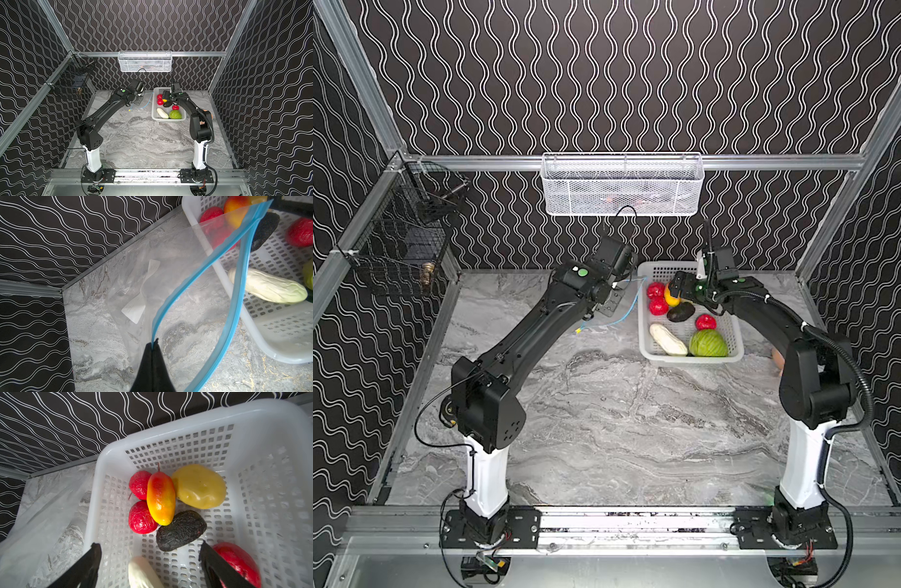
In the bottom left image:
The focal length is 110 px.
How far must the end effector travel sideways and vertically to aim directly at the basket @ [186, 425]?

right 5 cm / up 9 cm

Teleop check — nudging the hand 20 cm forward, would it still be short of the basket @ [186, 425]?

no

